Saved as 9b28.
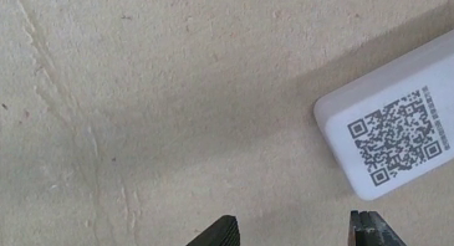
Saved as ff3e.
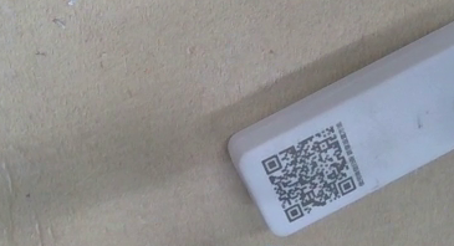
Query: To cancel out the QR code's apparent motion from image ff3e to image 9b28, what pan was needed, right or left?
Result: right
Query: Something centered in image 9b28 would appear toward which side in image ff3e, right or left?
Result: left
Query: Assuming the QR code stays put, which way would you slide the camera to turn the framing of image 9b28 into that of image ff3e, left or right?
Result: right
